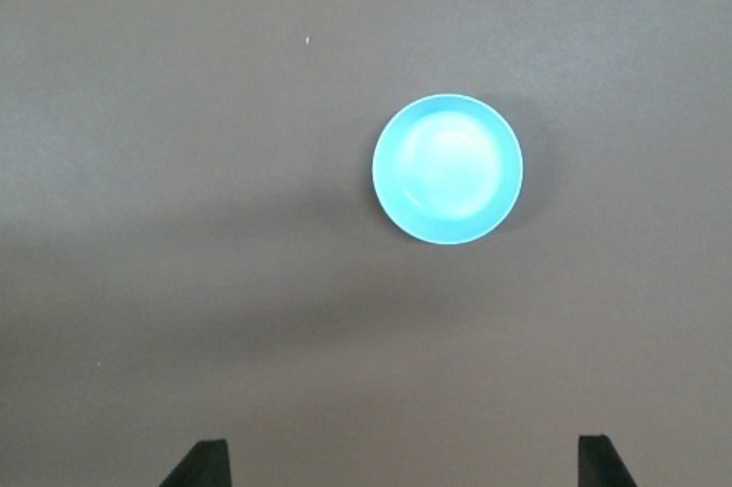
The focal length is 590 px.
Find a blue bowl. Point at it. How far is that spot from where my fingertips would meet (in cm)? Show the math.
Where the fingertips would meet: pixel (404, 447), depth ~ 16.4 cm
Blue bowl: pixel (446, 168), depth ~ 51.2 cm
Forward = object depth - fingertip depth = 51.2 - 16.4 = 34.8 cm
Right of the fingertips ~ 1.3 cm
Down from the fingertips ~ -11.5 cm
Straight-line distance = sqrt(forward**2 + right**2 + down**2) = sqrt(34.8**2 + 1.3**2 + (-11.5)**2) = 36.7 cm
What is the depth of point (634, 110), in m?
0.50
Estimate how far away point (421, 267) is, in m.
0.53
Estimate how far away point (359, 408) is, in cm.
55.8
